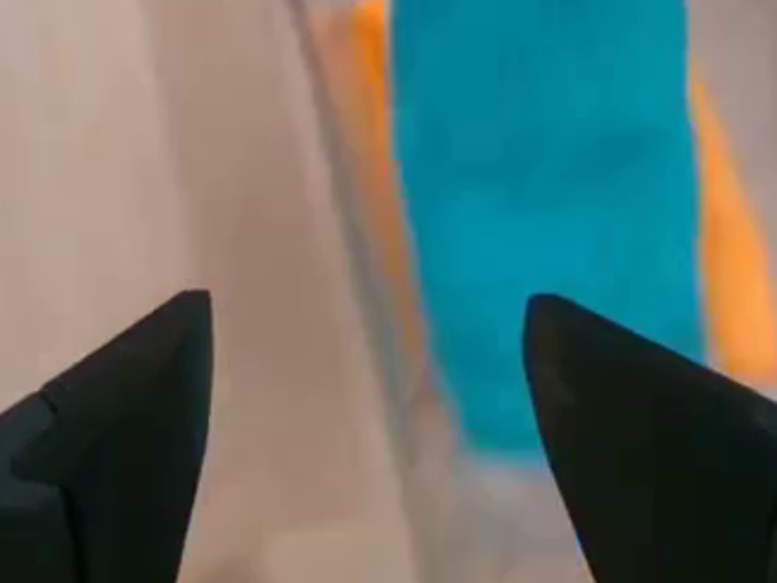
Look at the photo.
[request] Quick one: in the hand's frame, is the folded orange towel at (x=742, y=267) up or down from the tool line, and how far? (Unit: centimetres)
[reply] Down by 4.9 centimetres.
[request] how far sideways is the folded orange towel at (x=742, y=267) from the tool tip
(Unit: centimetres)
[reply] Right by 12.6 centimetres.
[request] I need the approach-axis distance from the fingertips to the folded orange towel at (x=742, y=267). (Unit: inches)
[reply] 5.1 inches.
